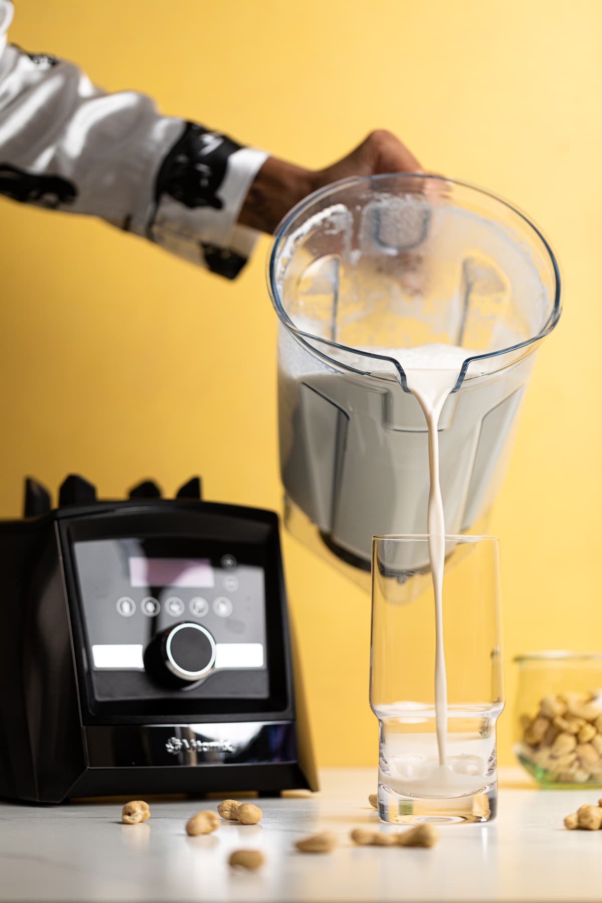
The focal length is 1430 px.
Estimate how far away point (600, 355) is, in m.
1.272
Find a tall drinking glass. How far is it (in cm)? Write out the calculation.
Location: (411, 679)
Opposite edges: (424, 536), (440, 822)
Size in the image = √((440 − 424)² + (822 − 536)²) = 286 px
Actual size ≈ 15.3 cm
Depth = focal length × actual size / size in the image = 1430 × 15.3 / 286 = 76.5 cm
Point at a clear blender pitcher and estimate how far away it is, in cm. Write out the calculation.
Location: (365, 334)
Opposite edges: (351, 576), (438, 179)
Size in the image = √((438 − 351)² + (576 − 179)²) = 406 px
Actual size ≈ 26.7 cm
Depth = focal length × actual size / size in the image = 1430 × 26.7 / 406 = 94.0 cm
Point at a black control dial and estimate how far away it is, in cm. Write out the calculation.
Location: (180, 654)
Opposite edges: (145, 668), (214, 641)
Size in the image = √((214 − 145)² + (668 − 641)²) = 74 px
Actual size ≈ 4.5 cm
Depth = focal length × actual size / size in the image = 1430 × 4.5 / 74 = 87.0 cm
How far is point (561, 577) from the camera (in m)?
1.237
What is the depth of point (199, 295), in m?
1.227
